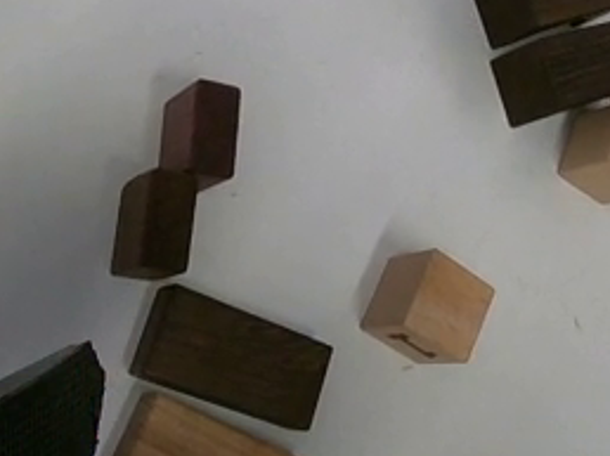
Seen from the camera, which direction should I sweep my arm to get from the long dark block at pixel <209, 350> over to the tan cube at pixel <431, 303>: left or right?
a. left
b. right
b
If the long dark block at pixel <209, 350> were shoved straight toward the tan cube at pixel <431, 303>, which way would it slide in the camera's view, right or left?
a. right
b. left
a
